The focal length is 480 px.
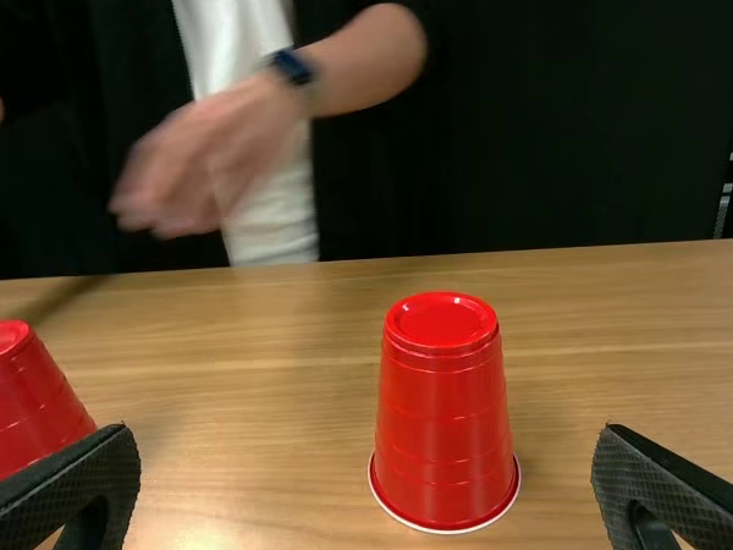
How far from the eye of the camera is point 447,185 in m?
0.752

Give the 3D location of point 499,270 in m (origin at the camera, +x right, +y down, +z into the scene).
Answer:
(0.160, -0.005, 0.574)

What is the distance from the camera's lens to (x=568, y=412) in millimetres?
346

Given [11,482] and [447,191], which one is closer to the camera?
[11,482]

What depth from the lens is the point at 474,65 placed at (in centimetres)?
70.8

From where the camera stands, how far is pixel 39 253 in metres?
0.774

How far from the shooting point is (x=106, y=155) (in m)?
0.649

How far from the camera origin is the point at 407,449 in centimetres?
26.3

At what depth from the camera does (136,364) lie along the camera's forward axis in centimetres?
45.4

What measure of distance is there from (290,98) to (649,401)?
366 millimetres

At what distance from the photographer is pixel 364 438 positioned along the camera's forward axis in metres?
0.340

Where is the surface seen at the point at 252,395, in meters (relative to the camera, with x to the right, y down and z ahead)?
(-0.096, 0.101, 0.397)

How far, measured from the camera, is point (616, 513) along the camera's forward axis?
8.6 cm

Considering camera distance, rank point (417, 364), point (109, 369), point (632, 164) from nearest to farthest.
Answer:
point (417, 364)
point (109, 369)
point (632, 164)

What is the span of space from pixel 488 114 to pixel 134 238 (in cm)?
56.8

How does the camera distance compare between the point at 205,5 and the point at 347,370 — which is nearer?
the point at 347,370

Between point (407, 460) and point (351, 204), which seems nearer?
point (407, 460)

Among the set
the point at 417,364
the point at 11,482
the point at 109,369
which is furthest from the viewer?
the point at 109,369

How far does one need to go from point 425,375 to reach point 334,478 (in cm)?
11.8

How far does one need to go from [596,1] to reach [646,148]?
0.820 ft

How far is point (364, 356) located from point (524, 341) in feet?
0.481

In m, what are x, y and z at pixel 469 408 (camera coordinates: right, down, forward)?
(0.054, 0.070, 0.247)

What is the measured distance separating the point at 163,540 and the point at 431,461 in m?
0.168
